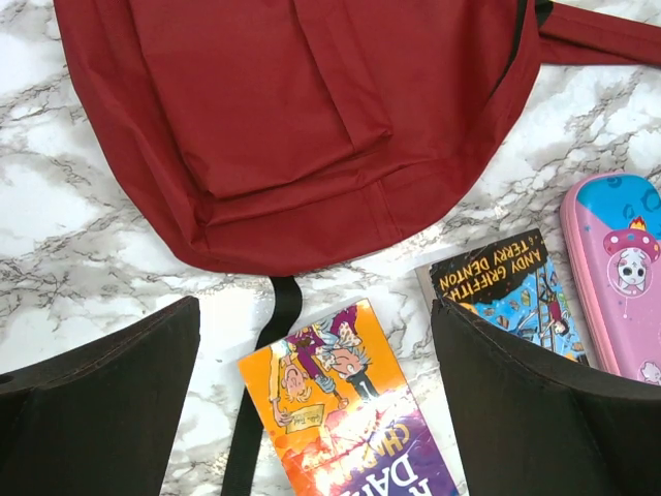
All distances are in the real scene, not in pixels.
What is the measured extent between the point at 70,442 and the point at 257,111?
334 millimetres

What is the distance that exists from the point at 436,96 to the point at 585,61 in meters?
0.186

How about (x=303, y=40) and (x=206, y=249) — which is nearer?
(x=206, y=249)

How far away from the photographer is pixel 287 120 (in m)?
0.370

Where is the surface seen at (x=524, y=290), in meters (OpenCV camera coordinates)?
(0.181, 0.036, 0.382)

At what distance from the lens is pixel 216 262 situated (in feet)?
1.125

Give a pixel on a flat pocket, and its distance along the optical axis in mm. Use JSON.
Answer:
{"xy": [257, 94], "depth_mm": 368}

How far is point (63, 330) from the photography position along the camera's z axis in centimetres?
35.1

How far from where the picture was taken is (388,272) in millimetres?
390

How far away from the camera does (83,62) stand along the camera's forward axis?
312mm

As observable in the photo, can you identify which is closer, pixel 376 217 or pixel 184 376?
pixel 184 376

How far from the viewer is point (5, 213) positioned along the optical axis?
14.08 inches

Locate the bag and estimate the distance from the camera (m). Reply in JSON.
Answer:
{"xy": [309, 113], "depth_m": 0.374}

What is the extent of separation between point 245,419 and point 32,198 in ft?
0.904

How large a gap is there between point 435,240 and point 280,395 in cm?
20.5

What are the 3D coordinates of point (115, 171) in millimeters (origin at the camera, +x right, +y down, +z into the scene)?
(-177, -66, 326)

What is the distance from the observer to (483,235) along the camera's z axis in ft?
1.330

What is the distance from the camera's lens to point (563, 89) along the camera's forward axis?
0.436m

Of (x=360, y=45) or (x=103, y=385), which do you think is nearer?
(x=103, y=385)
